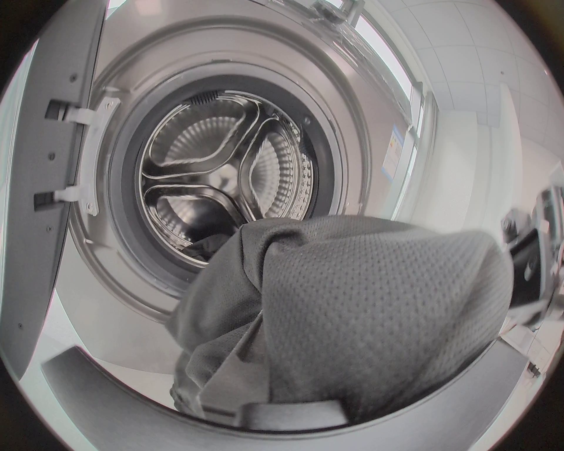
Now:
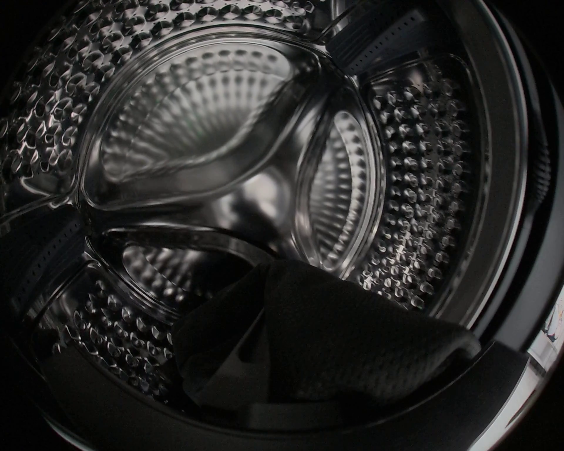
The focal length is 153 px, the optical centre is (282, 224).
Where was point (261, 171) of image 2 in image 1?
[228, 162]
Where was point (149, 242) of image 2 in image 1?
[173, 193]
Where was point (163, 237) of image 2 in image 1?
[181, 191]
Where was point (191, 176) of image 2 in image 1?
[197, 165]
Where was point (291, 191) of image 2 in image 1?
[238, 173]
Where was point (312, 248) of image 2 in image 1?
[251, 202]
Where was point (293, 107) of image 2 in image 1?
[241, 135]
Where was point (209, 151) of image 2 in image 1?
[205, 156]
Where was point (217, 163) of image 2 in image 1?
[208, 160]
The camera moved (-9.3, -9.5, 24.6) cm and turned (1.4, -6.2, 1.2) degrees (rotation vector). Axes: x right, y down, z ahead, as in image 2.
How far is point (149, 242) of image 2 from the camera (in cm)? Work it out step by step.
Match in image 1: (173, 193)
Lens distortion: too large to triangulate
Depth by eye ≈ 16.0 cm
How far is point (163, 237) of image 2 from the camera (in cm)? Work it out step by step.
Match in image 1: (181, 191)
Lens distortion: too large to triangulate
Depth by eye ≈ 16.2 cm
